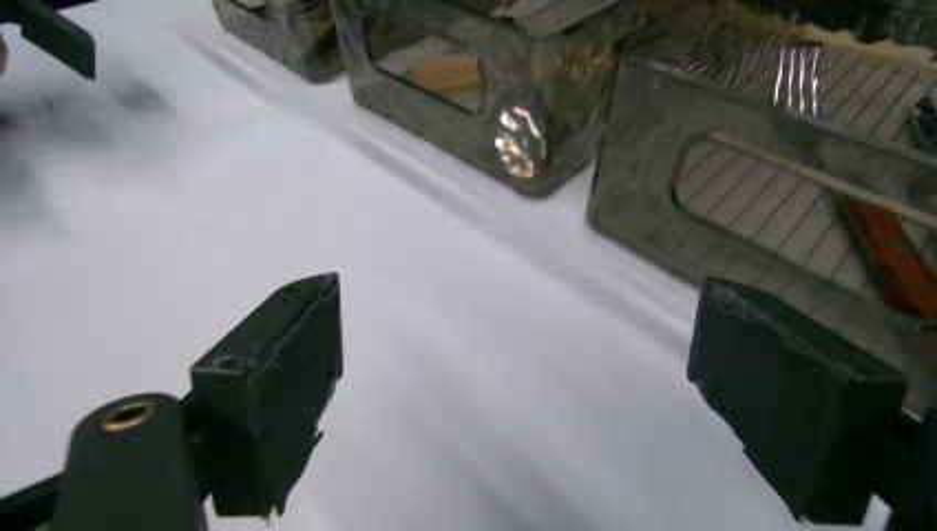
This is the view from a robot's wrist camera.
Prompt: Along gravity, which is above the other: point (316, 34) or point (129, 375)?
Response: Point (316, 34).

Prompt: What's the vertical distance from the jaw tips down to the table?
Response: Around 58 millimetres.

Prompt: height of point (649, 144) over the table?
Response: Around 51 millimetres.

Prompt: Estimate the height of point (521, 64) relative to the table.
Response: Around 63 millimetres.

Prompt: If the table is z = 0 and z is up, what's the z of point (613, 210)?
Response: Around 17 millimetres.

